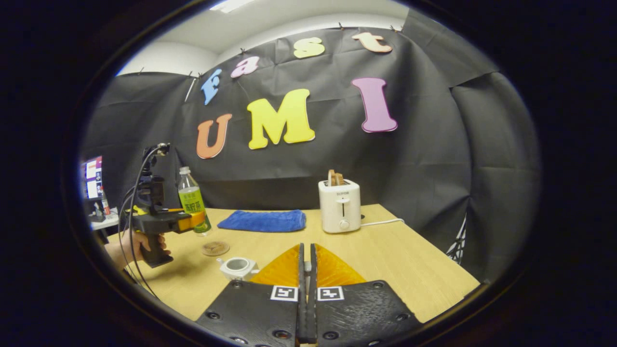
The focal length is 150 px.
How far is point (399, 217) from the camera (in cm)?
61.3
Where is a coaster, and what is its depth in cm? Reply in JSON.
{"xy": [215, 248], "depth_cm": 34.4}
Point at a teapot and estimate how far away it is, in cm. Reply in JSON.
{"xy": [237, 267], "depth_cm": 21.4}
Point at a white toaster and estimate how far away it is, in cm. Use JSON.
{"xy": [340, 206], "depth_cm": 44.1}
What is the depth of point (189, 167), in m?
0.86
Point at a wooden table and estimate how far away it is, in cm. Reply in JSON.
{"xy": [395, 270], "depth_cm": 22.3}
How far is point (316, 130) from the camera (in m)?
0.67
